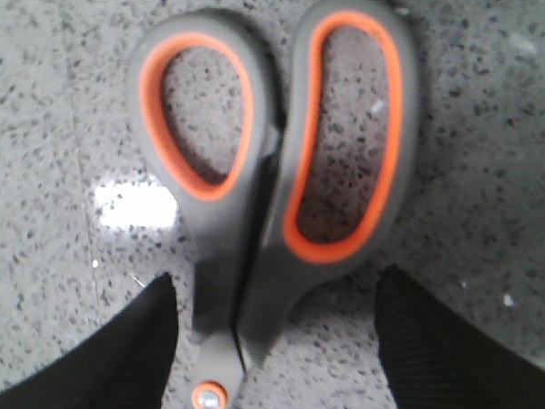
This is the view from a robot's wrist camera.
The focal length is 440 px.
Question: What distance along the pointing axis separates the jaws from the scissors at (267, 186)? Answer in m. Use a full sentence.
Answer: Moving straight along its axis, the tool tip reaches the level of the scissors at (267, 186) after 0.015 m.

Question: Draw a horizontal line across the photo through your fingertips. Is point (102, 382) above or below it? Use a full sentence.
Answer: In the photo, point (102, 382) is below the fingertips.

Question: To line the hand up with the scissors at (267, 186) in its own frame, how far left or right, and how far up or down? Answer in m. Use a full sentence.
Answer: To line the gripper up with the scissors at (267, 186) in its own frame, it should move 0.004 m to the left and 0.029 m up.

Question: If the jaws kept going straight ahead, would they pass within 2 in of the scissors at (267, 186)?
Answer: yes

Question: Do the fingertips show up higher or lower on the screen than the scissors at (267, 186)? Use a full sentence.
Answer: In the image, the fingertips appear lower than the scissors at (267, 186).

